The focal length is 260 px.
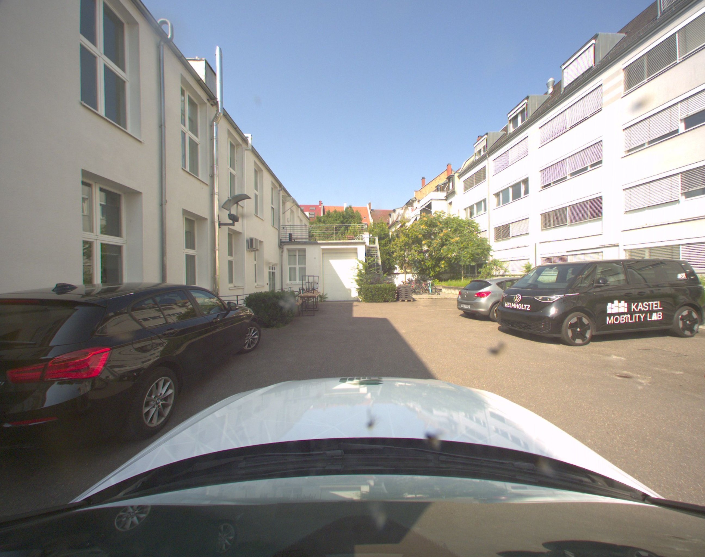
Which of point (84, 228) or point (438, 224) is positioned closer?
point (84, 228)

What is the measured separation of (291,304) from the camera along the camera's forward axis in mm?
8522

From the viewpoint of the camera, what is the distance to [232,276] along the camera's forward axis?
1169 centimetres

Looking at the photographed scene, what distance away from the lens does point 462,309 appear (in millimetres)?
9547

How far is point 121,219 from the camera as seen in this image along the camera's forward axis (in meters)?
6.27

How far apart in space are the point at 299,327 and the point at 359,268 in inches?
415

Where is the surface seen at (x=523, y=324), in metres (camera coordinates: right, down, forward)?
(3.95, 1.12, 6.29)

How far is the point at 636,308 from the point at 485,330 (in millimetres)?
3148

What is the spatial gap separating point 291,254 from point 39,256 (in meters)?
14.4

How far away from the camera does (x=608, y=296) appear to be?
5.89 metres

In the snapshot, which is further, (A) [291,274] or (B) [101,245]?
(A) [291,274]

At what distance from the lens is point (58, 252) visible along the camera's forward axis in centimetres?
445

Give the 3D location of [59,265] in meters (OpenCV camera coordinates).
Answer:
(-5.04, -0.19, 4.46)

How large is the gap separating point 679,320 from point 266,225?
53.0 ft

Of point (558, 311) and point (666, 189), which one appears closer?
point (558, 311)

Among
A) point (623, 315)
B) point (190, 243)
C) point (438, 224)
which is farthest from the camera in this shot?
point (438, 224)

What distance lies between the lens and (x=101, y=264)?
563cm

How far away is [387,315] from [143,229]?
26.2 ft

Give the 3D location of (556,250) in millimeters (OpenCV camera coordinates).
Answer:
(13245, -1725, 17593)

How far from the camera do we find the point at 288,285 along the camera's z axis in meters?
17.9

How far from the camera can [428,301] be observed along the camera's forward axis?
639 inches

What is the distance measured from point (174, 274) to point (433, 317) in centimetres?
844

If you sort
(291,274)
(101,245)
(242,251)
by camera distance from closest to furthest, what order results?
(101,245), (242,251), (291,274)
